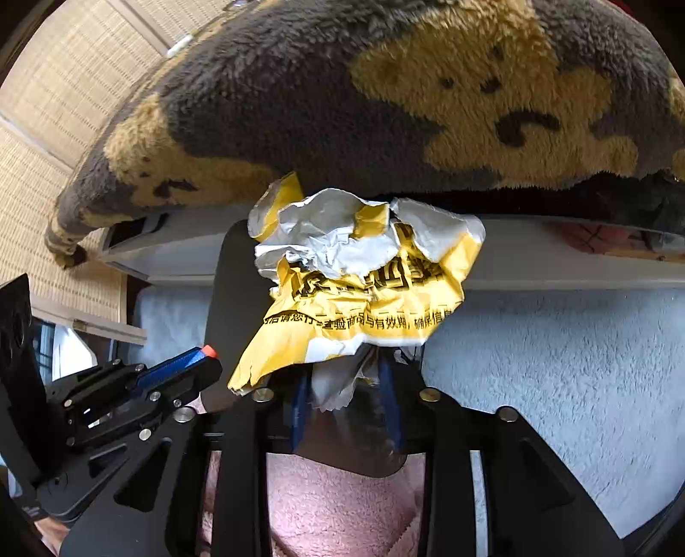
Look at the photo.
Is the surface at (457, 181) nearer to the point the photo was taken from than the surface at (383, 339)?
No.

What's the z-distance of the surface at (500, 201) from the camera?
Roughly 169 millimetres.

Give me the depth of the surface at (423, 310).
Roughly 84 millimetres.

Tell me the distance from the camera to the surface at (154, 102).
Roughly 79 millimetres.

